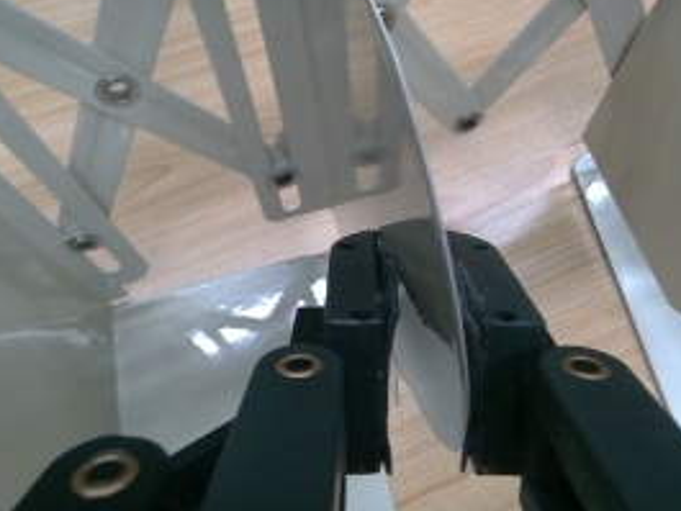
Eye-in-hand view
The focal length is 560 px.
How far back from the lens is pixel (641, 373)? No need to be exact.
In this image, the depth of pixel (641, 373) is roughly 19cm.
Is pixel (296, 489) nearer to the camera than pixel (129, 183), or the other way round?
Of pixel (129, 183) and pixel (296, 489), the camera is closer to pixel (296, 489).
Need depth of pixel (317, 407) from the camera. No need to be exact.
Looking through the camera, pixel (317, 407) is about 7cm away.
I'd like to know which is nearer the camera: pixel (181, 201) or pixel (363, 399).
Between pixel (181, 201) and pixel (363, 399), the one closer to the camera is pixel (363, 399).
